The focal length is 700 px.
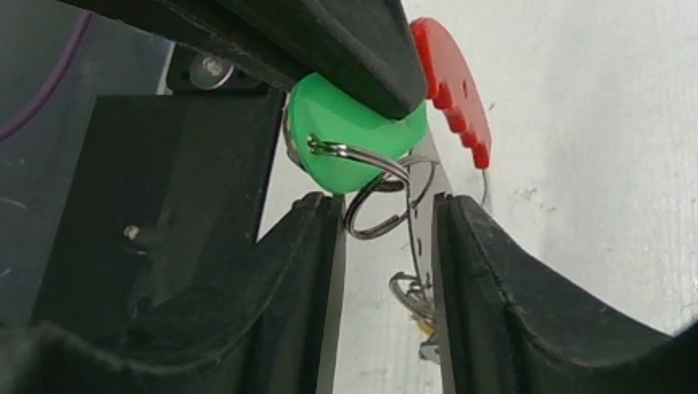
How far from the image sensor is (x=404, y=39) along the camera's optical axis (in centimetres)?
13.6

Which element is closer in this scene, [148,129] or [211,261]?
[211,261]

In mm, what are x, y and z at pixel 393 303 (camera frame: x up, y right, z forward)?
(-52, 22, 350)

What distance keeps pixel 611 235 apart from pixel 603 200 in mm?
18

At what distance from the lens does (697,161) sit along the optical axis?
316mm

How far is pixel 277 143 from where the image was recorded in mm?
404

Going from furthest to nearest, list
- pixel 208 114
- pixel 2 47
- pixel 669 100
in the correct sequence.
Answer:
pixel 2 47 > pixel 208 114 > pixel 669 100

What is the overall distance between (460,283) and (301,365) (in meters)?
0.027

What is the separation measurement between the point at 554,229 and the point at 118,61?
30.3cm

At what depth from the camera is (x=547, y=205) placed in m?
0.336

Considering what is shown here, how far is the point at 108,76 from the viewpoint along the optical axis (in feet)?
1.526

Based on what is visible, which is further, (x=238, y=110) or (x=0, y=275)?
(x=0, y=275)

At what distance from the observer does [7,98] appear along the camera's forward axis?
492 mm

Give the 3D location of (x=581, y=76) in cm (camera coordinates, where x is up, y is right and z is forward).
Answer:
(6.2, 12.0, 34.8)

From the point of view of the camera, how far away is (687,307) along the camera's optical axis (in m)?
0.300

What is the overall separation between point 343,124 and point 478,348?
5.2 cm

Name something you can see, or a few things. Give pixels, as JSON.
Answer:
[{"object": "small wire ring", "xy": [375, 208]}]

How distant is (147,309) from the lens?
399mm
